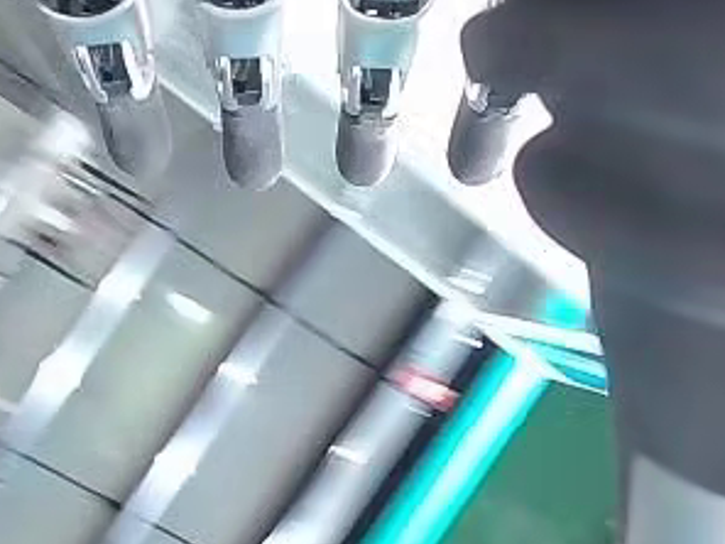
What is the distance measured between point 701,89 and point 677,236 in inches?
0.51

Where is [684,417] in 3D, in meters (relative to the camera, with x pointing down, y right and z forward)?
(0.014, 0.030, 0.072)

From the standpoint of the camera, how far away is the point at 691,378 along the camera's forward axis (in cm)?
7.0

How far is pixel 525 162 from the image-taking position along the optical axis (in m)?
0.073

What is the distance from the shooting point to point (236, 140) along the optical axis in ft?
0.567

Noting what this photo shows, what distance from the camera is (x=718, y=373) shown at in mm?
69

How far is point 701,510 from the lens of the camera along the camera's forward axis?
0.244 ft

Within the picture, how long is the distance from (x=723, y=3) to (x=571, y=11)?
0.46 inches

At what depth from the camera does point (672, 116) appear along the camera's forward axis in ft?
0.186

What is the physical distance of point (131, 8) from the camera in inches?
4.73

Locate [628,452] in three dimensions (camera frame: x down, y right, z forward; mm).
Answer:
(19, 28, 81)

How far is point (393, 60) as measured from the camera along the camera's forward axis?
0.483 feet

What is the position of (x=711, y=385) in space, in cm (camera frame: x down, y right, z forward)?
(1.0, 3.1, 7.0)

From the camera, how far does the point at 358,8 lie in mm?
136
